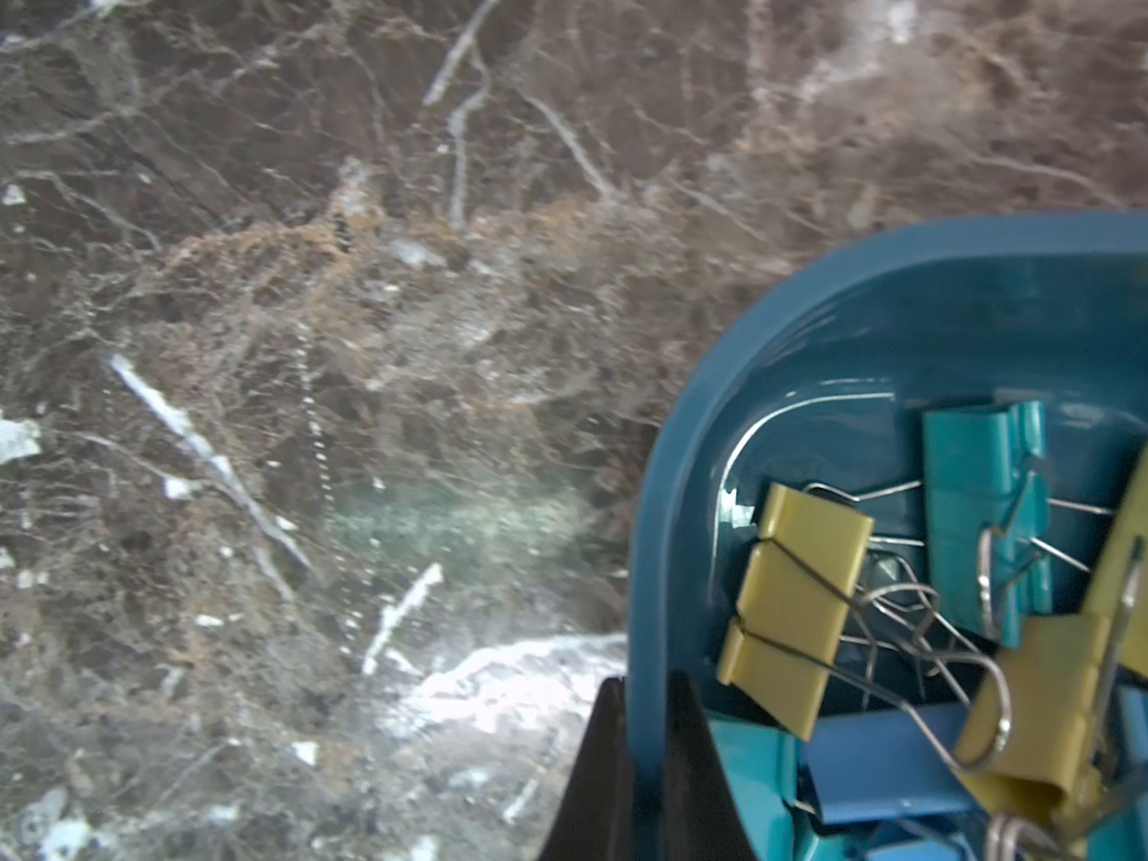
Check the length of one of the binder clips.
Approx. 1.8 inches.
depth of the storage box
Approx. 2.8 inches.
